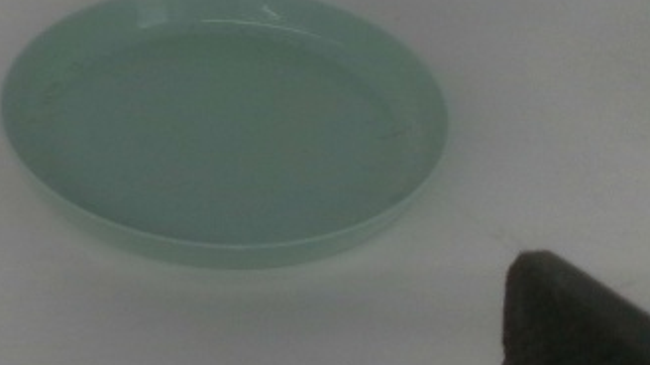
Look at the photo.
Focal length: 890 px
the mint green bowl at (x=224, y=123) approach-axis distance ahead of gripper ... 25 centimeters
